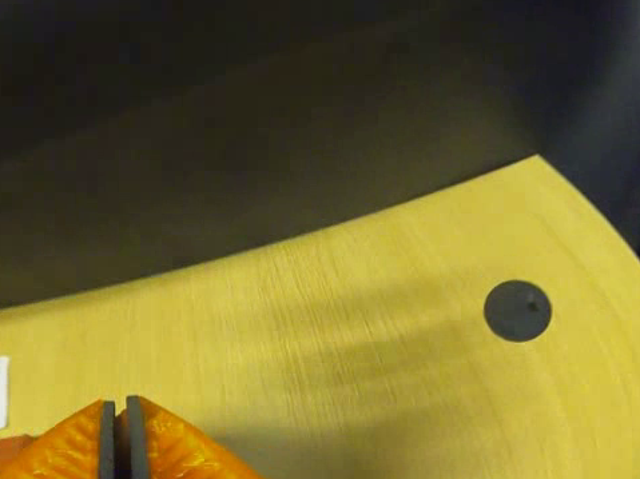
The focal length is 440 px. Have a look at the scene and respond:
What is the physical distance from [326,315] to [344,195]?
0.336ft

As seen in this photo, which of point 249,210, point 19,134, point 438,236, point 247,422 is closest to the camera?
point 19,134

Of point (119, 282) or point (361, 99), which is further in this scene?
point (119, 282)

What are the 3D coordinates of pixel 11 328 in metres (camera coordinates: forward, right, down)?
(0.315, -0.275, 0.103)

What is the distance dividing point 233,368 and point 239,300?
0.066m

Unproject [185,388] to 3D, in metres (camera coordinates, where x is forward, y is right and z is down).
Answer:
(0.276, -0.085, 0.120)

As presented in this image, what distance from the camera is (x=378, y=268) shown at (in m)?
0.344

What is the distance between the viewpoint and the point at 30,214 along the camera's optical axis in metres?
0.236

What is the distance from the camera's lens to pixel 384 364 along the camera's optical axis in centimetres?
28.3

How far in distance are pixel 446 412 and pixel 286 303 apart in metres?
0.156

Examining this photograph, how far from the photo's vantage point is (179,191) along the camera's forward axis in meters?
0.269

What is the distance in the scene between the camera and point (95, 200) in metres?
0.248

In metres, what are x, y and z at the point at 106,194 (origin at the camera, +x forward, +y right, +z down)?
(0.247, -0.134, -0.033)

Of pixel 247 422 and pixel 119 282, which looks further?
pixel 119 282

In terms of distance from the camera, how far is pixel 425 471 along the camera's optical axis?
22.3 centimetres

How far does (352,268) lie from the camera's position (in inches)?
13.64

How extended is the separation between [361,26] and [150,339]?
0.288m

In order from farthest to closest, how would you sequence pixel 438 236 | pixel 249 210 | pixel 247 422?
pixel 438 236 > pixel 249 210 > pixel 247 422

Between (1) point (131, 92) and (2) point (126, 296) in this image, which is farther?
(2) point (126, 296)

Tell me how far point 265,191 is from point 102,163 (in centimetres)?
11.6

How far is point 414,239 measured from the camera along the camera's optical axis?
0.362 metres

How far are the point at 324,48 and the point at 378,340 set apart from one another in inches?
8.35

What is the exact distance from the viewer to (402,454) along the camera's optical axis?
0.767ft
